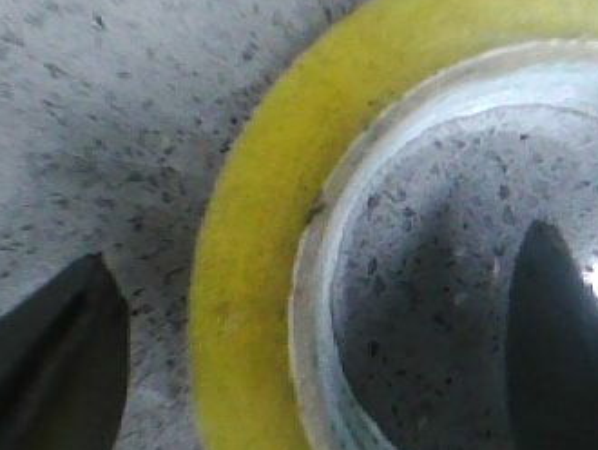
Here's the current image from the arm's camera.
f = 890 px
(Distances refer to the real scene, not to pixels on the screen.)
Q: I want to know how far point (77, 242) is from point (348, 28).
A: roughly 80 mm
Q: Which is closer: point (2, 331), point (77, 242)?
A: point (2, 331)
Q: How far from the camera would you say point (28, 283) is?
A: roughly 183 mm
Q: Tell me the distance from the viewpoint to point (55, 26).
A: roughly 184 mm
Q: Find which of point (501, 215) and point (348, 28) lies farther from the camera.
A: point (501, 215)
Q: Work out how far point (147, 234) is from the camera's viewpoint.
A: roughly 181 mm
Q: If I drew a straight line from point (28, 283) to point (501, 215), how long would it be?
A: roughly 95 mm
